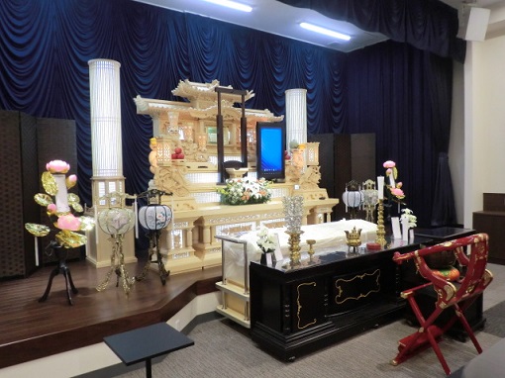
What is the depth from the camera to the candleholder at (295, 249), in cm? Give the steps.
Opposite edges: (294, 231), (295, 265)
Physical span parallel to the image plane ≈ 29.4 cm
Span in the image = √((295 - 294)² + (265 - 231)²) = 34 px
Focal length ≈ 380 px
Distance from the camera = focal length × physical span / span in the image = 380 × 29.4 / 34 = 328.6 cm
